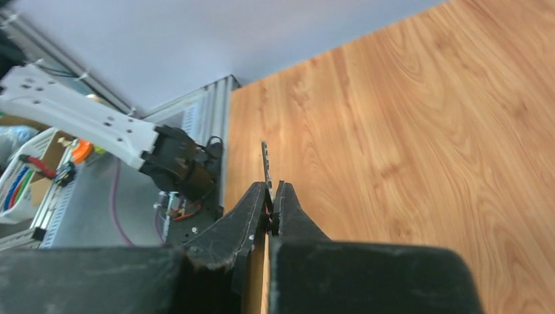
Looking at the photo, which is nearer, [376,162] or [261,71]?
[376,162]

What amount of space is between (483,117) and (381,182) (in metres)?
0.165

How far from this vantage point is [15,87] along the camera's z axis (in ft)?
1.321

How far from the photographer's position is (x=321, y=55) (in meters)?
0.662

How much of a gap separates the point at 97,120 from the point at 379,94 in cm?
43.9

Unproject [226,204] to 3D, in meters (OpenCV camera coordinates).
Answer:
(-0.089, 0.084, 0.558)

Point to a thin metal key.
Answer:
(264, 161)

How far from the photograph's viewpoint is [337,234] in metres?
0.438

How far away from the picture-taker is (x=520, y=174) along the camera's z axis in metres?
0.375

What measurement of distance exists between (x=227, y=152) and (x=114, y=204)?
0.955ft

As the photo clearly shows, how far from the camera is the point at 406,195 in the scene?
423 millimetres

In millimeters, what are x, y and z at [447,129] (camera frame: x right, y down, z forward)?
(241, -39, 448)

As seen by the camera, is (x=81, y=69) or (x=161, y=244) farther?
(x=81, y=69)

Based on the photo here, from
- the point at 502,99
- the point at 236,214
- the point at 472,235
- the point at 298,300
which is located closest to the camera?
the point at 298,300

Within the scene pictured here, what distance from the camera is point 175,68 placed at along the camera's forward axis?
29.55 inches

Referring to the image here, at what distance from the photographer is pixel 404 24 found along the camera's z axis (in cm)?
60.2

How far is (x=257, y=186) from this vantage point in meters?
0.134

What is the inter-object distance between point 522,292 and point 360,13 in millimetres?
554
